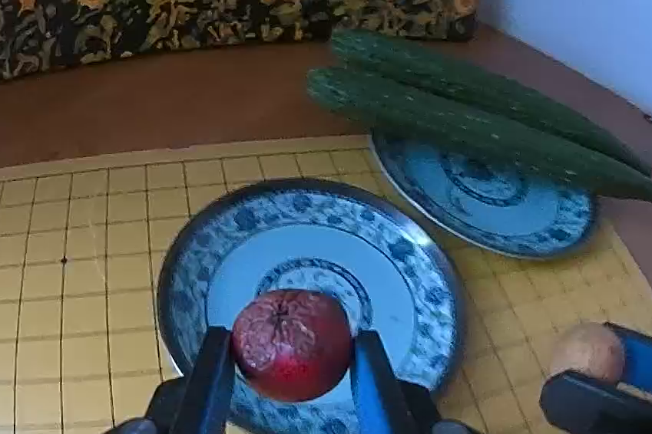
For the red apple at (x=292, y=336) to end up at the patterned plate at (x=505, y=212), does it shift right or left?
Answer: right
In this gripper camera view, is the red apple narrow enough to fit between fingers that open to 66mm?
Answer: Yes
Relative to the photo, should the red apple be pushed down or up so it arrives at the patterned plate at (x=505, y=212)?
Answer: up
Toward the red apple: does the patterned plate at (x=505, y=212) go closer to the camera or farther from the camera?
Answer: closer
